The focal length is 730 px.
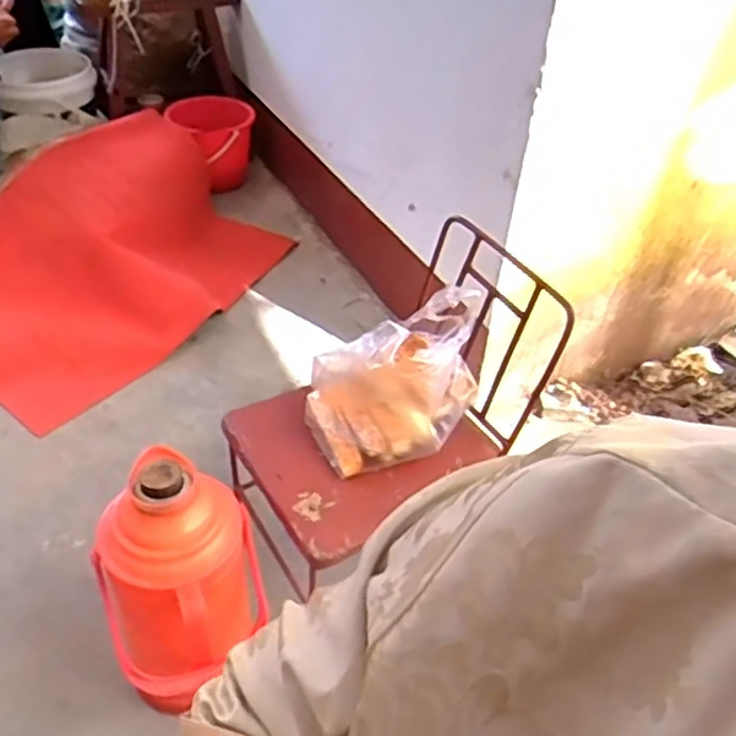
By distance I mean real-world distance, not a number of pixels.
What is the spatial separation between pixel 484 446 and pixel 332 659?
680 millimetres

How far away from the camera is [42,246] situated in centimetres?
153.8

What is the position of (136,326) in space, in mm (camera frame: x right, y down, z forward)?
(-461, -83, 1452)

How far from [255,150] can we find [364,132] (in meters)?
0.568

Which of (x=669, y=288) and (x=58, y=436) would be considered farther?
(x=669, y=288)

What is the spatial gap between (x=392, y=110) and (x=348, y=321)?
44.1 cm

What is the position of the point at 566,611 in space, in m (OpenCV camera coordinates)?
(0.057, 0.071, 0.211)

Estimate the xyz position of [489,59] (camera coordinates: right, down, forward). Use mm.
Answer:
(176, -448, 1058)

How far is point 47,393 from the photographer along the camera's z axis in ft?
4.700

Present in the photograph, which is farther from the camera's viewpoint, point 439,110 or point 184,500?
point 439,110

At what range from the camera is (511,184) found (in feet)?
3.801

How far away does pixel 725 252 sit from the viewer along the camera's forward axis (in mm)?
1574

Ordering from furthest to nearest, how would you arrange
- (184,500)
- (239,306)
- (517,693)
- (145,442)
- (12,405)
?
(239,306) > (12,405) > (145,442) > (184,500) > (517,693)

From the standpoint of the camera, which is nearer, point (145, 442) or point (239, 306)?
point (145, 442)

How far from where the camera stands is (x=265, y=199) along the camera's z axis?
1.950 meters

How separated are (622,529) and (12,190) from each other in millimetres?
1839

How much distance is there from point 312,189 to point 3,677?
1244 millimetres

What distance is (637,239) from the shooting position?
1355 mm

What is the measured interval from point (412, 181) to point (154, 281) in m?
0.554

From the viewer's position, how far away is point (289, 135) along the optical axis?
1882 mm

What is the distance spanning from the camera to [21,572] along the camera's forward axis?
108.2cm

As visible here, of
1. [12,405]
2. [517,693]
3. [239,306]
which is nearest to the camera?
[517,693]

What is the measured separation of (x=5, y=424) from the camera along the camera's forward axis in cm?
129.5
